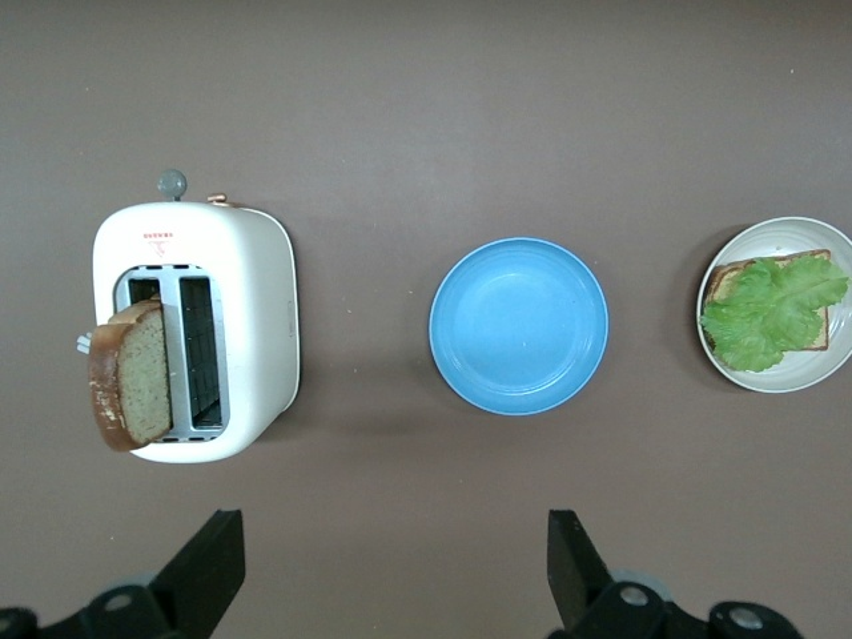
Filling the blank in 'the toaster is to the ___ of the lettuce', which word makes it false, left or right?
right

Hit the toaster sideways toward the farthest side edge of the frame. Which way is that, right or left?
right

